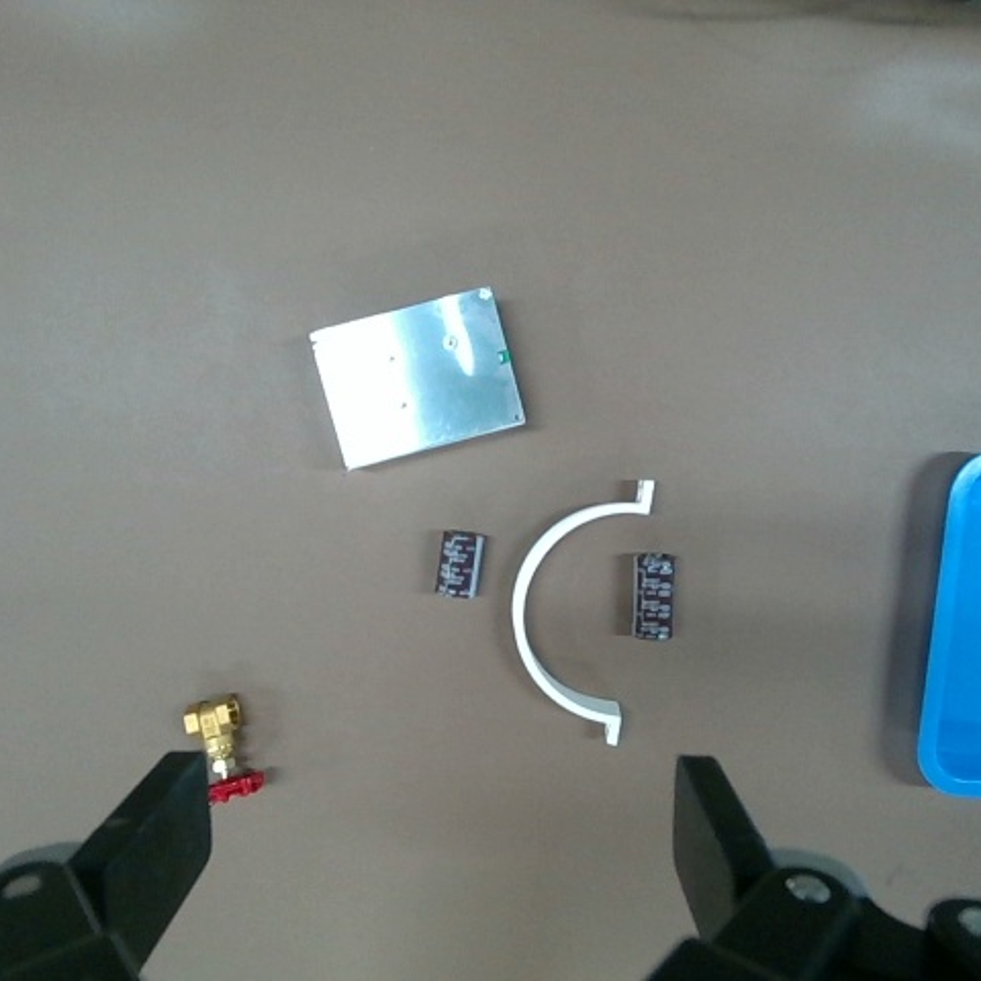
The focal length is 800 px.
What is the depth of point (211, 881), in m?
0.62
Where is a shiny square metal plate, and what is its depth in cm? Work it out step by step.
Pixel: (417, 379)
Edge pixels: (327, 402), (509, 354)
Apparent size = sqrt((509 - 327)**2 + (402 - 354)**2) = 188 px
True size ~ 13.1 cm
Depth = focal length * true size / apparent size = 800 * 13.1 / 188 = 55.7 cm
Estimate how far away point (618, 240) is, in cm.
58.8
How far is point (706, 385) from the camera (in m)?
0.60
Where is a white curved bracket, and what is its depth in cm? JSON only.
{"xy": [587, 706], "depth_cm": 59.0}
